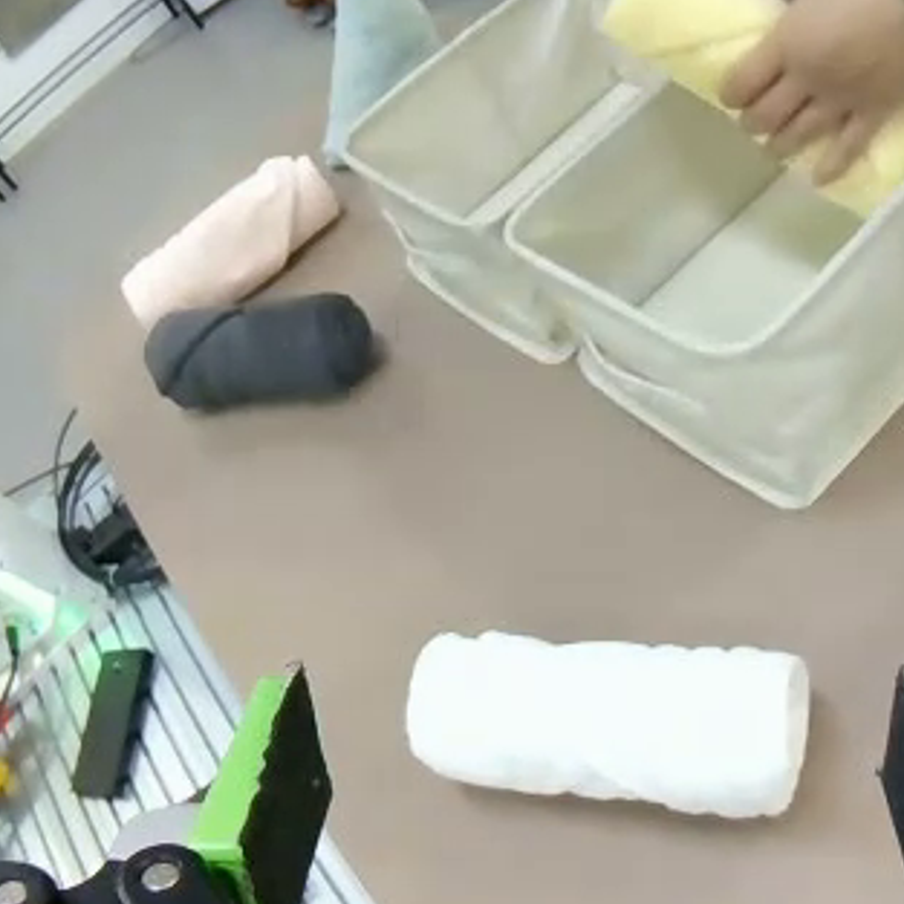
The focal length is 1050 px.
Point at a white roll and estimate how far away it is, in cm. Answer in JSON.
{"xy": [691, 732], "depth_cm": 47.4}
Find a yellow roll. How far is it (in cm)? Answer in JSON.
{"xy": [685, 10], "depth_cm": 53.6}
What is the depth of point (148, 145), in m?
3.326
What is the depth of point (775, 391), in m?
0.539
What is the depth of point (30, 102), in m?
3.862
